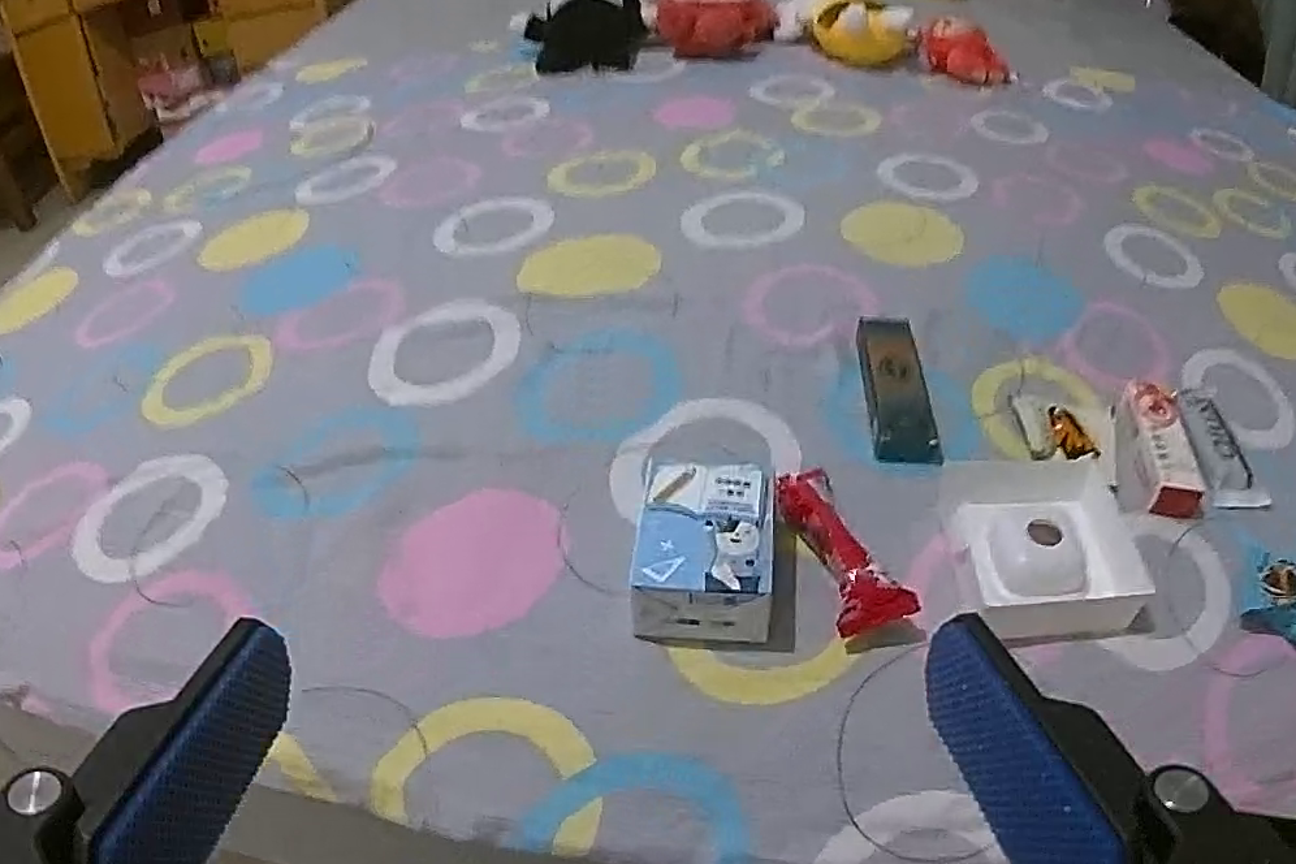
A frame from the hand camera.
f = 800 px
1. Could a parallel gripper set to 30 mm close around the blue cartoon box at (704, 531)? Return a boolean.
false
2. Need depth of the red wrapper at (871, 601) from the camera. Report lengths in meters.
Roughly 0.343 m from the viewpoint.
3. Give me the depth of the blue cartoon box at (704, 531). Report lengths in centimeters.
The depth is 36.4 cm.
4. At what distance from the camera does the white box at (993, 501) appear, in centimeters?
Somewhere near 41.2 cm.
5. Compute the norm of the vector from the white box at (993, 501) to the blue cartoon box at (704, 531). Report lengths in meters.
Somewhere around 0.180 m.
